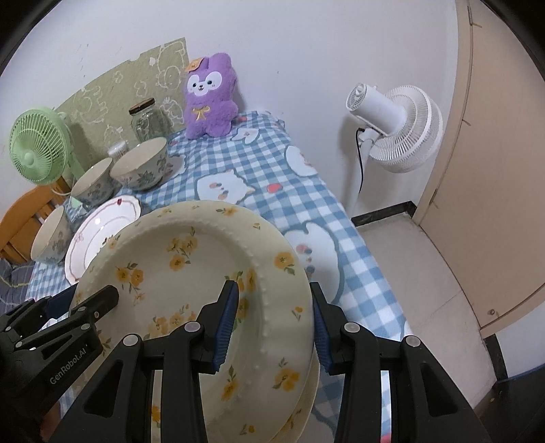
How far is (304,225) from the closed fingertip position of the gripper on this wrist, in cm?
13.4

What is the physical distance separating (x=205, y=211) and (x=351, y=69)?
0.669 meters

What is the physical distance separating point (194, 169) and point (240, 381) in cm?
36.3

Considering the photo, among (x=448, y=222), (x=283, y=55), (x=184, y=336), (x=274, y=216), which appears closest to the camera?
(x=184, y=336)

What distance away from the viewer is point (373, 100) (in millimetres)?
399

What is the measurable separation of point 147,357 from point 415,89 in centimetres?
72.2

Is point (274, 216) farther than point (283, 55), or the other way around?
point (283, 55)

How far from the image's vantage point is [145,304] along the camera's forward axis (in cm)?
14.6

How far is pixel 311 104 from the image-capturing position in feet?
1.833

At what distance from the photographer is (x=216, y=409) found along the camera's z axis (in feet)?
0.249

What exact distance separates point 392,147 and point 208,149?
474mm

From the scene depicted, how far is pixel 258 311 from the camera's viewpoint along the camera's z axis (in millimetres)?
106

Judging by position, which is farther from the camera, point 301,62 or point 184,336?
point 301,62

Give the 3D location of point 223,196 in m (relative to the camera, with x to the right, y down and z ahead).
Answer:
(-0.070, -0.056, 0.300)

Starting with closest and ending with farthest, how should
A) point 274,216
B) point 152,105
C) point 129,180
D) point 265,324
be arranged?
point 265,324, point 274,216, point 129,180, point 152,105

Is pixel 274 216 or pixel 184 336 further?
pixel 274 216

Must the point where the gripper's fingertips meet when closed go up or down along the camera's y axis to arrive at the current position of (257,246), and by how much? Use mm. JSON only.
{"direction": "up", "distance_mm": 29}

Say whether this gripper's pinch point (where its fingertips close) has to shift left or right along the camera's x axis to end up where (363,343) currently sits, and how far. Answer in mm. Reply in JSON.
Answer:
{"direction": "right", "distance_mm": 34}

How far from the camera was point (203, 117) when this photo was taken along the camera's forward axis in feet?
1.349

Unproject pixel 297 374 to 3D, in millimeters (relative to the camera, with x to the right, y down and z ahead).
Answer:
(12, 62, 78)

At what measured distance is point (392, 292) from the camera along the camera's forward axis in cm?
18.1

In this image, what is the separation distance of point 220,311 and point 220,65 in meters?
0.520

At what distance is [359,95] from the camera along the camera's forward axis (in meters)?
0.418

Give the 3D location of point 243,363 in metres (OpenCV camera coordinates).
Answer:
(-0.015, 0.068, 0.095)

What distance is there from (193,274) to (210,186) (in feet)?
0.669

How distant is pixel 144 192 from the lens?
34.7 centimetres

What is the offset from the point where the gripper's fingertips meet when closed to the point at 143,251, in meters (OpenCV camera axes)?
(-0.115, -0.021, 0.033)
